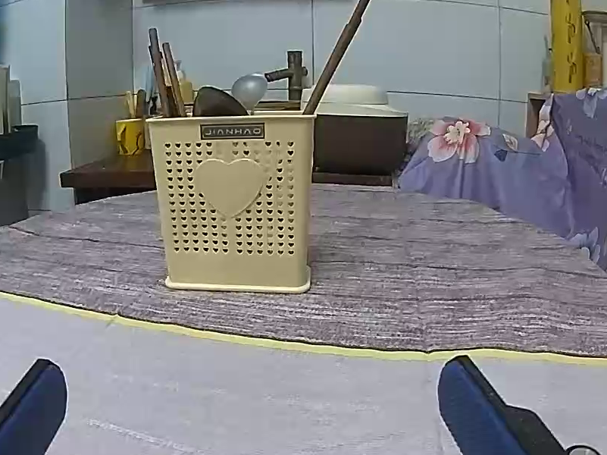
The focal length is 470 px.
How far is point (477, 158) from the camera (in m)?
0.887
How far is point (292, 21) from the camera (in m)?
1.352
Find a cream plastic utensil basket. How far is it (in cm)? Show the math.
Position in the image: (232, 179)
Opposite edges: (231, 117), (231, 290)
Size in pixels = 290 - 117 = 173 px
Real size: about 15.6 cm
Depth = focal length * real size / size in pixels = 470 * 15.6 / 173 = 42.4 cm
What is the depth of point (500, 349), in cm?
29.6
